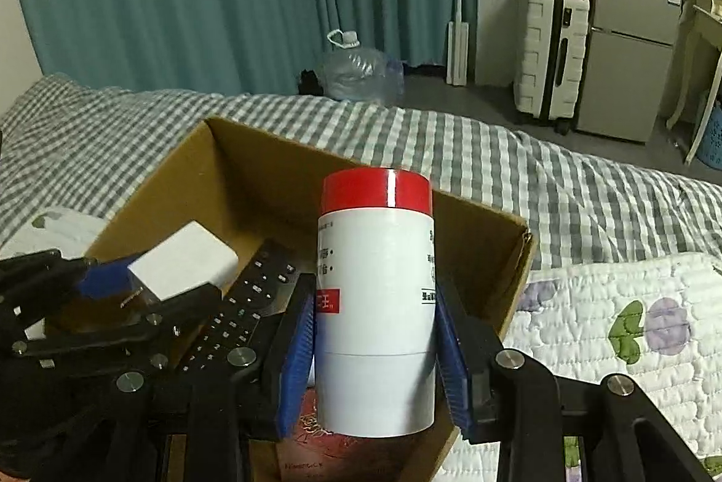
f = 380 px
The red-capped white bottle — how wide is it in reality, in cm? Format: JSON
Answer:
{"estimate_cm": 3.2}
Who is nearer to the camera, the cardboard box located at <251, 186> or the small fridge? Format: JSON
Answer:
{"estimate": "cardboard box"}
